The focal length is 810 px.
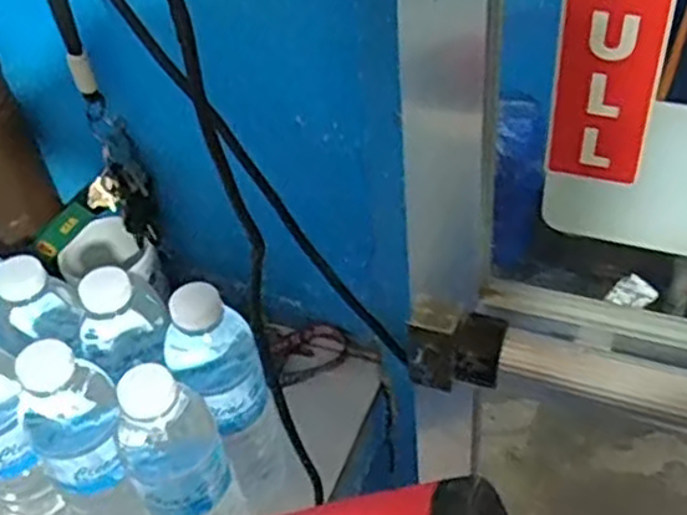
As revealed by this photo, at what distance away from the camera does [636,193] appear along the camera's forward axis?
17.29 inches

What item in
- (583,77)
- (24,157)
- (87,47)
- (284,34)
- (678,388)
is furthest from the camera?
(24,157)

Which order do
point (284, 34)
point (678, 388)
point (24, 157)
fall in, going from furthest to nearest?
point (24, 157) > point (284, 34) > point (678, 388)

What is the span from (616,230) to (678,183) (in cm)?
4.8

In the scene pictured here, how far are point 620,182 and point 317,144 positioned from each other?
0.738 ft

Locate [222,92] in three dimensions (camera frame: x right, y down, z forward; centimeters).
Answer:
(-8.7, -11.9, 58.3)

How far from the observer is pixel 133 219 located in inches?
26.14

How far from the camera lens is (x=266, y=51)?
0.538m

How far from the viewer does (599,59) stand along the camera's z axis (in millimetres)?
390

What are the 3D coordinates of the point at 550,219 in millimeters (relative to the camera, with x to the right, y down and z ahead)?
(123, -23, 474)

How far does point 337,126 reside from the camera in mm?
554

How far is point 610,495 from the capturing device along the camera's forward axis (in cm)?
148.2

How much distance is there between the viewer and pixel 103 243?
2.405ft

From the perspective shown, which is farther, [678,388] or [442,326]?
[442,326]

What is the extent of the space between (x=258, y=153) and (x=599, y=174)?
0.893ft

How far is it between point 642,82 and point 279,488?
0.397 metres

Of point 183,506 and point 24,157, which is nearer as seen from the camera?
point 183,506

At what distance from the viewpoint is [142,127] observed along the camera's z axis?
2.094ft

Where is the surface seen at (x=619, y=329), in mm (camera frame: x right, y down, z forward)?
(173, 45, 501)

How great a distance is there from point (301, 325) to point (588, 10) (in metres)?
0.424

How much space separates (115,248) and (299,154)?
0.771ft

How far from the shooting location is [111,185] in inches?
25.87

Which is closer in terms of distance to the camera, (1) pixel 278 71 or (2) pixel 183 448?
(2) pixel 183 448
